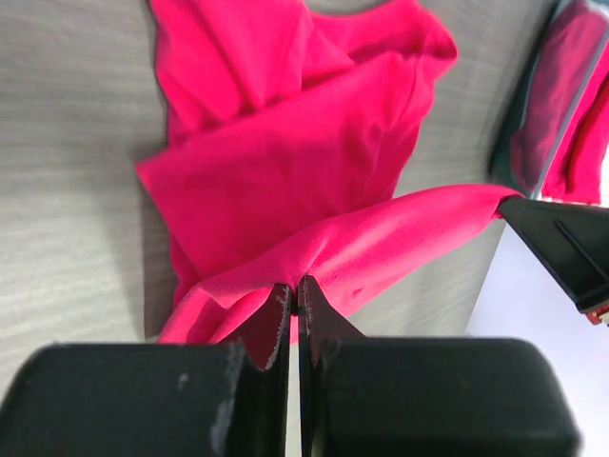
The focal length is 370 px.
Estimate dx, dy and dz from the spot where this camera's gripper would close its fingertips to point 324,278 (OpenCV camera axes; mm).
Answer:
(12, 3, 19)

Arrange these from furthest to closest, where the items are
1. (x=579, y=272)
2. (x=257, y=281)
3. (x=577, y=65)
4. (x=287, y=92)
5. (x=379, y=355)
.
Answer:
1. (x=577, y=65)
2. (x=579, y=272)
3. (x=287, y=92)
4. (x=257, y=281)
5. (x=379, y=355)

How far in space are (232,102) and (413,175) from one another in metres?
0.233

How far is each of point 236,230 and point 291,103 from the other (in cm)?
8.6

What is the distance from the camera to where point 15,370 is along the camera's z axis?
19.1 cm

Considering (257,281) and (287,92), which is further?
(287,92)

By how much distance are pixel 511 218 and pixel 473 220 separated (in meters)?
0.042

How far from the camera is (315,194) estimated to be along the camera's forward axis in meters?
0.269

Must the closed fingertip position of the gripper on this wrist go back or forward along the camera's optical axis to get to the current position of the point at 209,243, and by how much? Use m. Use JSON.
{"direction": "forward", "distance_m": 0.079}

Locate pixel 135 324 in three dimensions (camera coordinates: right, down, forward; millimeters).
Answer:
(-105, 58, 229)

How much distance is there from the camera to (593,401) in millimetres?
649

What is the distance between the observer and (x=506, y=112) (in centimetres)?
48.5

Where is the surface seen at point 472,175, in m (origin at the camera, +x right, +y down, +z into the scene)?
(0.218, -0.072, 0.485)

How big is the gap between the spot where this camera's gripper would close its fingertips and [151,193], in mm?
102

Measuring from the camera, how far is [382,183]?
319 millimetres

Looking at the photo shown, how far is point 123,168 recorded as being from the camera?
190 millimetres

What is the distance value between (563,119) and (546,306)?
15.51 inches

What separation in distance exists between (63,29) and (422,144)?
1.017 ft

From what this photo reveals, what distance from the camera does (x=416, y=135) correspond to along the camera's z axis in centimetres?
32.3

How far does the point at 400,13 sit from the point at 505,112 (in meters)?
0.286

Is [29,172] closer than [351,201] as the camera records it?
Yes

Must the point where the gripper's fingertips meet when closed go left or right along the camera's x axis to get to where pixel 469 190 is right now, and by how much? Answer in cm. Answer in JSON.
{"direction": "right", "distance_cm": 11.2}

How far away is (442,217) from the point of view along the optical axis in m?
0.225

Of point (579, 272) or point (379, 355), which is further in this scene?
point (579, 272)

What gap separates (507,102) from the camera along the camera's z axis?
1.558ft

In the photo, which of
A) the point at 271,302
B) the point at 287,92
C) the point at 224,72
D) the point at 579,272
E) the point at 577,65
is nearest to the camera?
the point at 271,302

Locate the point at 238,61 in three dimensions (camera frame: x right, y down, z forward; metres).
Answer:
(-0.036, -0.090, 0.198)
